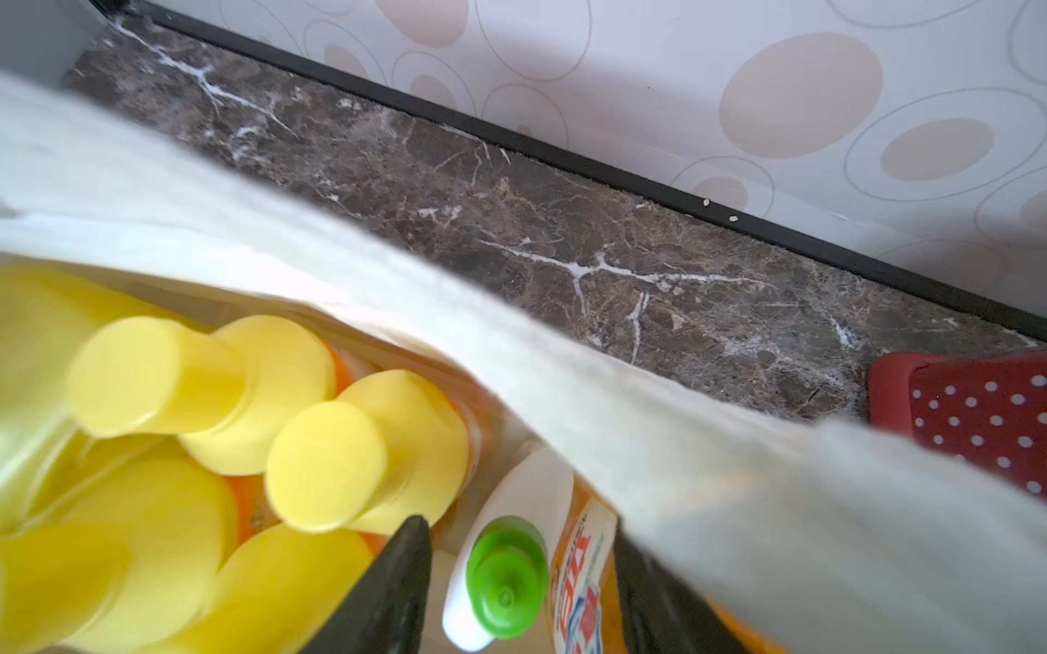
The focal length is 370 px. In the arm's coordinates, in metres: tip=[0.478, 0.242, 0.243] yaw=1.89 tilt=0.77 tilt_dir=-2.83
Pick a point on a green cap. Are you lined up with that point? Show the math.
Green cap: at (507, 570)
Going straight down, the gripper lands at: (522, 510)
Error right in the image ≈ -0.005 m
Error up in the image ≈ -0.015 m
Image right, in the arm's axes = (cos(yaw), sin(yaw)) = (cos(1.89), sin(1.89)) = (-0.314, 0.949)
Image up, in the arm's axes = (-sin(yaw), cos(yaw)) = (-0.949, -0.314)
Move = error right · image right + error up · image up = -0.005 · (-0.314, 0.949) + (-0.015) · (-0.949, -0.314) = (0.016, 0.000) m
New position = tip + move = (0.478, 0.242) + (0.016, 0.000) = (0.494, 0.242) m
Distance to move = √(0.016² + 0.000²) = 0.016 m
Lined up (within 0.02 m)? 0.016 < 0.02, so yes
